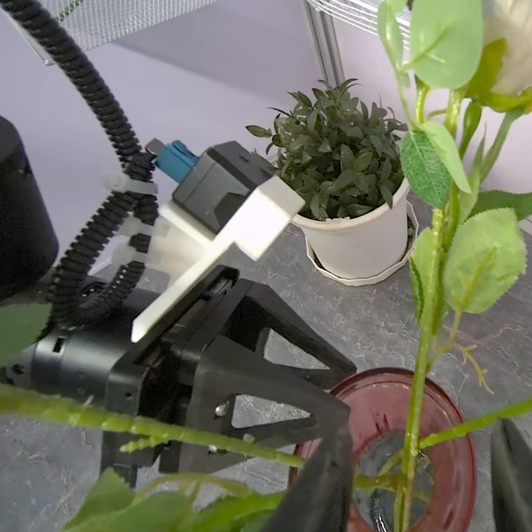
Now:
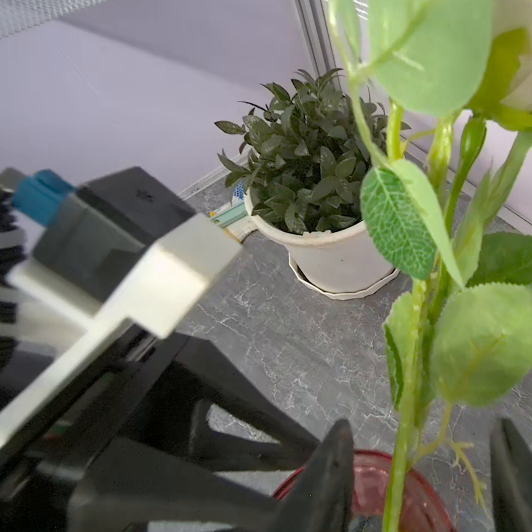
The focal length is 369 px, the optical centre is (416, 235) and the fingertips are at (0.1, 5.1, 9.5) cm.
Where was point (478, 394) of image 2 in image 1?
[480, 303]
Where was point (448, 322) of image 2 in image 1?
[457, 246]
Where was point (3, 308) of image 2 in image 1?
[140, 241]
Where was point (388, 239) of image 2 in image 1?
[417, 179]
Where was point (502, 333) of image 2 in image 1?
[495, 246]
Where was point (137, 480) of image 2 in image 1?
[236, 363]
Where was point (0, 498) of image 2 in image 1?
[150, 365]
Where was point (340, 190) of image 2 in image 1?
[357, 182]
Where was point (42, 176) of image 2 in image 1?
[176, 144]
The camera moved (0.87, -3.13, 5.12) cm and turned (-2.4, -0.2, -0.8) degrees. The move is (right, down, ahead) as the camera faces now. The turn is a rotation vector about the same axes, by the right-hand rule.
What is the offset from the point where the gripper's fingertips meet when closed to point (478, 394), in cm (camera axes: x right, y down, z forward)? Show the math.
Same point in image 1: (480, 303)
Lens distortion: small
Without the rotation = (480, 303) rotated by (2.4, 0.2, 0.8) degrees = (480, 288)
Parallax in y = 288 - 394 = -106 px
Pixels from centre = 288 - 235 = 53 px
Depth = (focal length * move down - pixels from centre * move ahead) / parallax = (369 * (-3.13) - 53 * 5.12) / (-106) = (-1154.97 - 271.36) / (-106) = -1426.33 / (-106) = 13.5 cm
Right of the camera ≈ 2.2 cm
Down from the camera ≈ 5.4 cm
From the fingertips = (right, down, depth) - fingertips = (2.2, 5.4, 13.5) - (0.1, 5.1, 9.5) = (2.1, 0.3, 4.0) cm
If I closed now, would that point be between the fingertips? no
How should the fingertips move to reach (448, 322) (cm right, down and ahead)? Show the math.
Same point in image 1: (457, 246)
Lens distortion: small
Without the rotation = (457, 246) rotated by (2.4, 0.2, 0.8) degrees = (458, 231)
Parallax in y = 231 - 322 = -91 px
Pixels from centre = 231 - 235 = -4 px
Depth = (focal length * move down - pixels from centre * move ahead) / parallax = (369 * (-3.13) - (-4) * 5.12) / (-91) = (-1154.97 - (-20.48)) / (-91) = -1134.49 / (-91) = 12.5 cm
Right of the camera ≈ 1.0 cm
Down from the camera ≈ 2.7 cm
From the fingertips = (right, down, depth) - fingertips = (1.0, 2.7, 12.5) - (0.1, 5.1, 9.5) = (0.9, -2.4, 3.0) cm
If I closed now, would that point be between the fingertips? no
